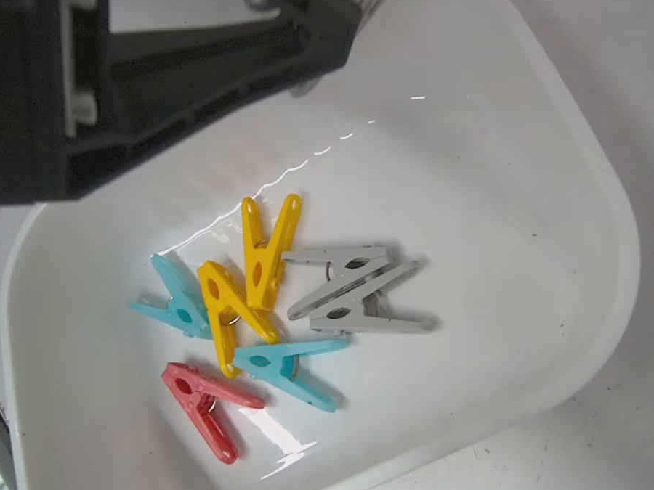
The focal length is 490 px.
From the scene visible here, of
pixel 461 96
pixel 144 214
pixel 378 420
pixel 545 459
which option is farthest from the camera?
pixel 144 214

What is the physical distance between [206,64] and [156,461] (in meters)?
0.188

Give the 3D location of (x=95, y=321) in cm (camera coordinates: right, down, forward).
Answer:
(-11.5, 3.7, 24.7)

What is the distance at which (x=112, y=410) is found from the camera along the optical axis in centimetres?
23.4

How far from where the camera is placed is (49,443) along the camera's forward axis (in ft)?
0.671

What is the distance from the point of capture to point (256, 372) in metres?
0.228

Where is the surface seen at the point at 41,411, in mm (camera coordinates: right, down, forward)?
(-119, 66, 207)

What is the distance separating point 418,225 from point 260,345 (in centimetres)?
9.2

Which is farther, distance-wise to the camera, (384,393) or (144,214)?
(144,214)

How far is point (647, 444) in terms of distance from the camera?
177 millimetres

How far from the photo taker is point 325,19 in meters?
0.115

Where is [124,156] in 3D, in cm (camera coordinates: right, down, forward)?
(-3.9, -1.6, 9.8)

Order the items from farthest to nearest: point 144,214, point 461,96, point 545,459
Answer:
1. point 144,214
2. point 461,96
3. point 545,459

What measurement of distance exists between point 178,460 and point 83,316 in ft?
0.263

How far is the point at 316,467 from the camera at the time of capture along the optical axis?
21.5 centimetres

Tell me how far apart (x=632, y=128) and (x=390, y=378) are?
14.4cm

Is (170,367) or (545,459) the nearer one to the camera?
(545,459)

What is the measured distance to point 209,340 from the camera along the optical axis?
0.248 meters

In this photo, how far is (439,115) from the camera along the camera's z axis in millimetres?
234

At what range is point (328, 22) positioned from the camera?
0.117 m

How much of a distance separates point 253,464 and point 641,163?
0.692 ft

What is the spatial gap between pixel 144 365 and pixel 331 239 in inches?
4.56

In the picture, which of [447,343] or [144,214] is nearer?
[447,343]
